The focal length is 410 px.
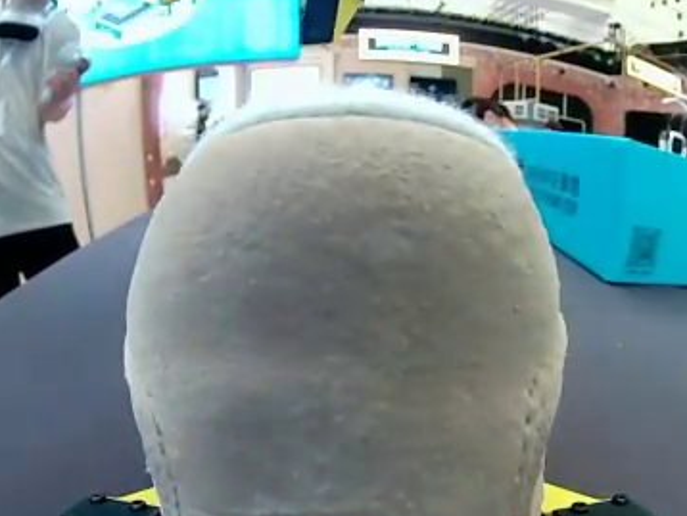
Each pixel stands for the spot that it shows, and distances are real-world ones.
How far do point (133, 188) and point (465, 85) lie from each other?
505.3cm

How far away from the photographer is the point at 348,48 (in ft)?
19.424

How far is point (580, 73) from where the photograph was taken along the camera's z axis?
536.5 centimetres

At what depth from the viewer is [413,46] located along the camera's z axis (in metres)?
5.835

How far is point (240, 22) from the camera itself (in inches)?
49.95

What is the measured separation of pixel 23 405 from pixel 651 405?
354 millimetres

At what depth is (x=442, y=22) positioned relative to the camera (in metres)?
5.670

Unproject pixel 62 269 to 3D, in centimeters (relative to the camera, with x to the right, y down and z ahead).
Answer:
(-35.3, -0.2, 42.2)

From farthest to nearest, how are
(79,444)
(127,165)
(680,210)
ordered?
(127,165) → (680,210) → (79,444)

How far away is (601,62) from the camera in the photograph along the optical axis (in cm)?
513.1

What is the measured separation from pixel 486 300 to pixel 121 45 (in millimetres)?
1623

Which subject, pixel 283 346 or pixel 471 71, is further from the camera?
pixel 471 71

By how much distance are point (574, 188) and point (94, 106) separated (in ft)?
14.106

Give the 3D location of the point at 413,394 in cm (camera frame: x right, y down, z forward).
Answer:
(1.0, 1.9, 5.3)

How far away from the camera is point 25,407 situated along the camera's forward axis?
168 mm

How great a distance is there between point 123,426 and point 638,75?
6684 mm

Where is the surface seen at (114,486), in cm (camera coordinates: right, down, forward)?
(-9.5, 8.6, 12.4)

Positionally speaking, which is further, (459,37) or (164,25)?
(459,37)

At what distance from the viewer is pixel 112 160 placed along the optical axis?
3.721 m

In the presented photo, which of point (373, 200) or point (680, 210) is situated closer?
point (373, 200)

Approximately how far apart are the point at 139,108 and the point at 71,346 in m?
4.873

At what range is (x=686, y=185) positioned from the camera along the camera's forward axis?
294 millimetres

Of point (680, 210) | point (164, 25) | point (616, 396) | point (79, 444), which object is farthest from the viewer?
point (164, 25)
